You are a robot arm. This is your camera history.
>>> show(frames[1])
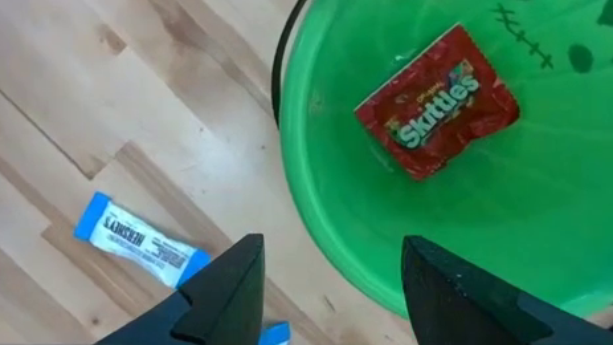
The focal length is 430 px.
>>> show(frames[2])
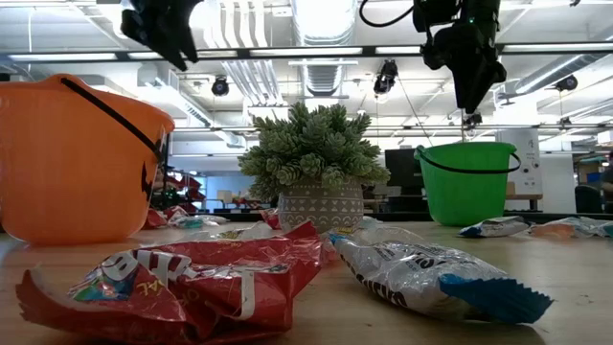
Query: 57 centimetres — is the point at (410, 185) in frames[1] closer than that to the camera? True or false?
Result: true
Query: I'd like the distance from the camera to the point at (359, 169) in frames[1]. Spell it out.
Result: twenty-eight centimetres
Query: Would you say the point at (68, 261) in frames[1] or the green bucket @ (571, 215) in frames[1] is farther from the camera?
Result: the point at (68, 261) in frames[1]
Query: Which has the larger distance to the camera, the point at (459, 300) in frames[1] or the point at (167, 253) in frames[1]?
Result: the point at (167, 253) in frames[1]
